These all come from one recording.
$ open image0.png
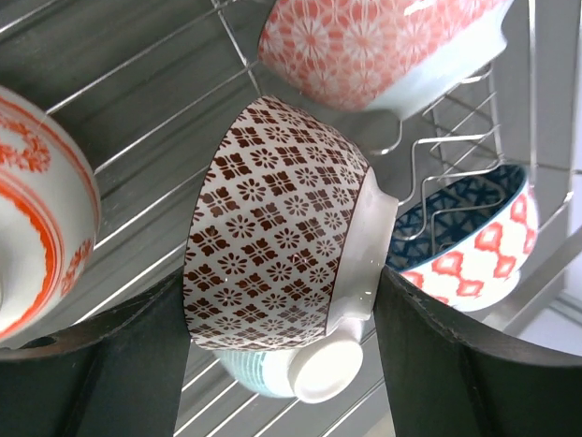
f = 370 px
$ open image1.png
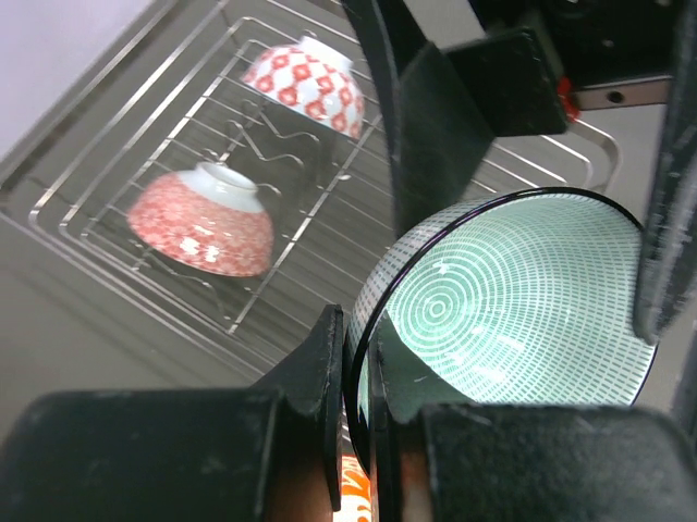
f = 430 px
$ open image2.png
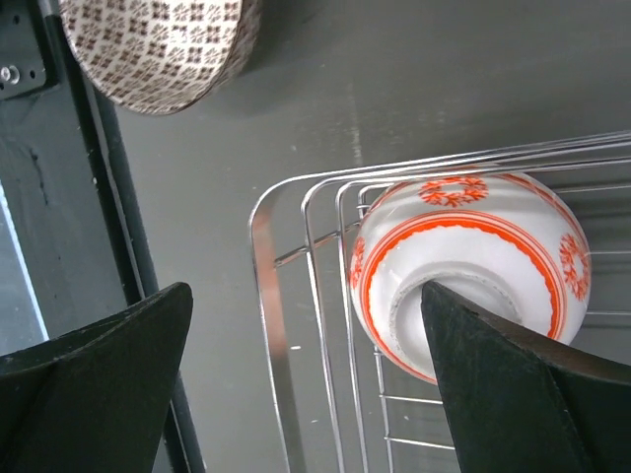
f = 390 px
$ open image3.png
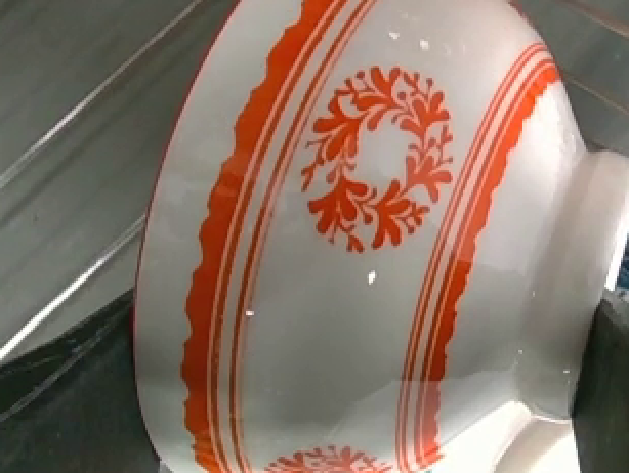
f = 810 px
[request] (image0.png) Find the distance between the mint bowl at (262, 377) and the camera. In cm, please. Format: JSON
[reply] {"value_cm": 22.1}
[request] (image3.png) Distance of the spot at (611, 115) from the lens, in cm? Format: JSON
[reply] {"value_cm": 28.9}
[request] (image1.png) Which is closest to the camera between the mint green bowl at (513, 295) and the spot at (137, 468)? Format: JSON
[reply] {"value": "spot at (137, 468)"}
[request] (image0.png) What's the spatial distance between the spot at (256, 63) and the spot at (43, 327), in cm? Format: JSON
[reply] {"value_cm": 19.7}
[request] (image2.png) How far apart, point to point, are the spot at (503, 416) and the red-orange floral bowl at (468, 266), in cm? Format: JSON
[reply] {"value_cm": 6.6}
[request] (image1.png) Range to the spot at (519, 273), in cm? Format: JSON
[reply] {"value_cm": 16.2}
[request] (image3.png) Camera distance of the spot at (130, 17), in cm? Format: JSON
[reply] {"value_cm": 19.0}
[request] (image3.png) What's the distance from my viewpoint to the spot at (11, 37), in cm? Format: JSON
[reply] {"value_cm": 17.9}
